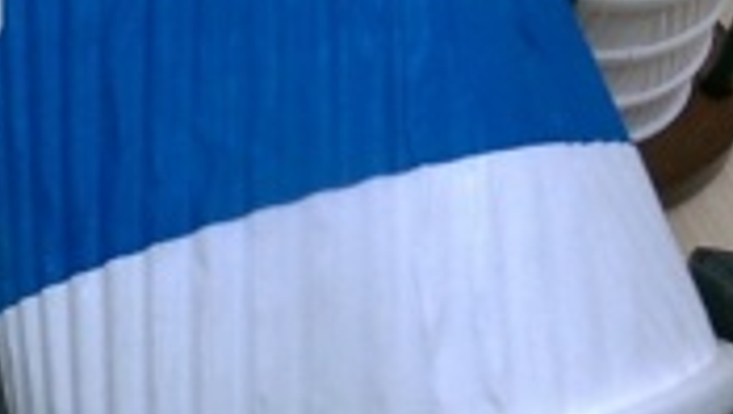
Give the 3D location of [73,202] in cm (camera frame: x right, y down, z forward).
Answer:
(-2.1, 0.0, 6.2)

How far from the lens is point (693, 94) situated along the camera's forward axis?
0.813 feet

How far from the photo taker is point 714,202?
244 mm

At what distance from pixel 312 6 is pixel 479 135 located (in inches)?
0.56

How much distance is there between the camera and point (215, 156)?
0.06 meters

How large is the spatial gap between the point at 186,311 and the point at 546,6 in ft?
0.11

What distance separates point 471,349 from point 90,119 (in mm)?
30

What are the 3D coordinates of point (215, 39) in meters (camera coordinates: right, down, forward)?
(-0.010, -0.011, 0.061)

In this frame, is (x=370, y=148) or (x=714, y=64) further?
(x=714, y=64)

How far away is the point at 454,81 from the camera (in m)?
0.06

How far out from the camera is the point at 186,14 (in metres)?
0.06

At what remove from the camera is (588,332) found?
0.207 ft

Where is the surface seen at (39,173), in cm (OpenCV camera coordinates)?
(-2.4, -0.2, 6.4)

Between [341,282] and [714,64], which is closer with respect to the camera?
[341,282]

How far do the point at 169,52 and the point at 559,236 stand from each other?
0.03 meters

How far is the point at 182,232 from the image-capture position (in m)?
0.06

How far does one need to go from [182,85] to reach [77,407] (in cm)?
2.3

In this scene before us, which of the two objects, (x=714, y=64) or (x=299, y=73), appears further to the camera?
(x=714, y=64)

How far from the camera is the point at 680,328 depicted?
0.07 m

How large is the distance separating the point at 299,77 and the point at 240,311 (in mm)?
16

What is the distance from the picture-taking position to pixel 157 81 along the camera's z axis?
6.1 centimetres
